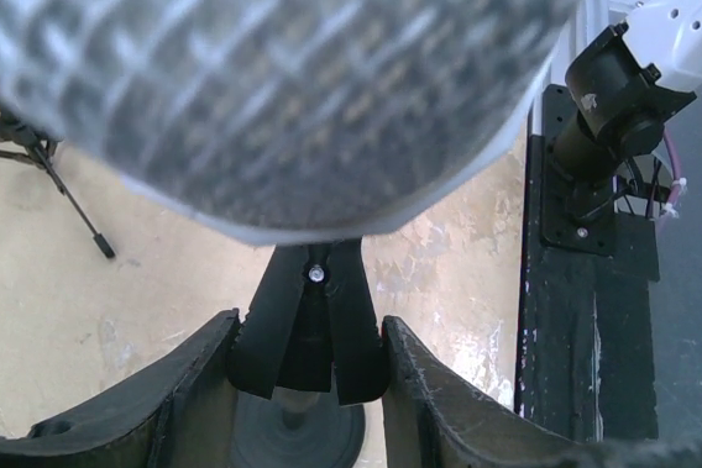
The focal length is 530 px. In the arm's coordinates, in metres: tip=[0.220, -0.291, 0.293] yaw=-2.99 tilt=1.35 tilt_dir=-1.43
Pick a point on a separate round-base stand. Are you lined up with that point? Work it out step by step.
Separate round-base stand: pixel (294, 447)
Spot straight below the gripper: (312, 326)
Error right in the image ~ -0.008 m
Error up in the image ~ 0.002 m
Image right, in the arm's axes = (cos(yaw), sin(yaw)) = (cos(-2.99), sin(-2.99)) = (-0.989, -0.151)
Image up, in the arm's axes = (-sin(yaw), cos(yaw)) = (0.151, -0.989)
Move = error right * image right + error up * image up = -0.008 * (-0.989, -0.151) + 0.002 * (0.151, -0.989) = (0.008, -0.001) m
Goal = tip + move = (0.220, -0.291) + (0.008, -0.001) = (0.228, -0.292) m
Length of the move = sqrt(0.008**2 + (-0.001)**2) = 0.008 m
Lined up (within 0.02 m)? 0.008 < 0.02, so yes
